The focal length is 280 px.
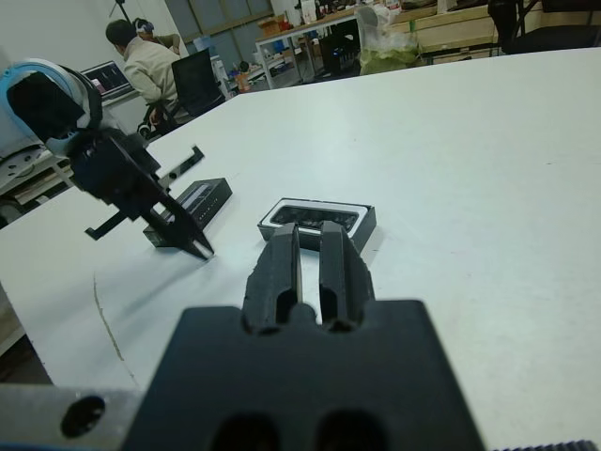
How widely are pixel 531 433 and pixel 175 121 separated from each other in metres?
2.533

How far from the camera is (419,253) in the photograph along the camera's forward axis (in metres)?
0.223

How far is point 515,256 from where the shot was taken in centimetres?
19.7

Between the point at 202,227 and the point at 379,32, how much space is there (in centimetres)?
272.6

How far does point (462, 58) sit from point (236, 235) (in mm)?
2747

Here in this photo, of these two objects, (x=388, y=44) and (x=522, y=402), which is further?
(x=388, y=44)

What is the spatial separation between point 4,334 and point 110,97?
207.9cm

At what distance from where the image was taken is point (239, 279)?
0.254 metres

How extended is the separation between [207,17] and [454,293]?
5.214 meters

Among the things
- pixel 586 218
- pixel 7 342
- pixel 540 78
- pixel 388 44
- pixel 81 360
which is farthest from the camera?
pixel 388 44

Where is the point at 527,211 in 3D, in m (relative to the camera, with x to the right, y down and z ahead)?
(0.176, -0.024, 0.225)

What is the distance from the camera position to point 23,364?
1285 mm

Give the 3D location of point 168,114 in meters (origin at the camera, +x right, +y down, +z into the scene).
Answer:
(-1.075, -0.963, 2.109)

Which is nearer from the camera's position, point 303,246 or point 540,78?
point 303,246

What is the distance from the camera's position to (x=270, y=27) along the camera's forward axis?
3.767 meters

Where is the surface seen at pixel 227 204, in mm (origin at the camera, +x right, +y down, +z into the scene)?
(-110, -49, 372)

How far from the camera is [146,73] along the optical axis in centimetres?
196.9

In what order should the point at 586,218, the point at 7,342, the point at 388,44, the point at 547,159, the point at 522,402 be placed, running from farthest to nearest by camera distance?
the point at 388,44
the point at 7,342
the point at 547,159
the point at 586,218
the point at 522,402

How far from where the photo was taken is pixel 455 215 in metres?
0.244

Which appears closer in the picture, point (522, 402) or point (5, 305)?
point (522, 402)

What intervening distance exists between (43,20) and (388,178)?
422.7cm

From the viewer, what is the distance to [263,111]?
69.0 centimetres

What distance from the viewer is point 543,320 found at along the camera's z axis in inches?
6.28
